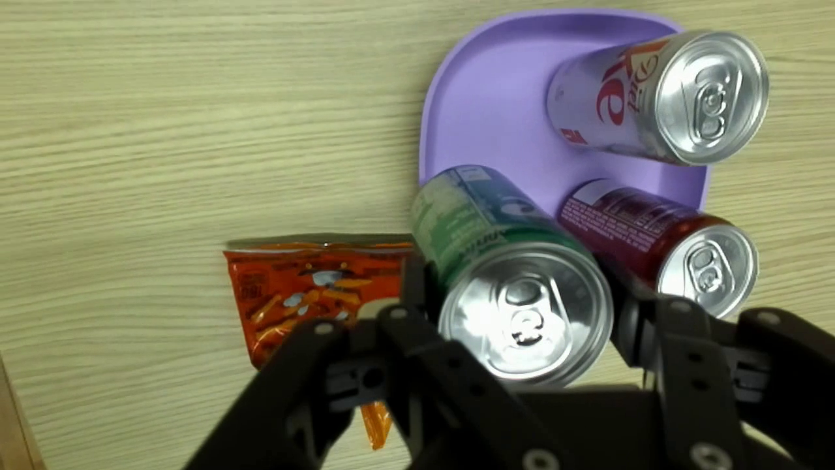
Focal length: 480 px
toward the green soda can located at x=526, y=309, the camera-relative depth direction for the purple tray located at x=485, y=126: closer
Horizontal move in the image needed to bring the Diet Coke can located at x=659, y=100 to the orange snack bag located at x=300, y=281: left.
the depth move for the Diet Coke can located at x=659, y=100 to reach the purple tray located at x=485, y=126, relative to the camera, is farther
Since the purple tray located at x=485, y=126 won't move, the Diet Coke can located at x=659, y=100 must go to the left in the image to meet it.
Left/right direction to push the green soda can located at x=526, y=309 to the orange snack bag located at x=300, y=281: left.
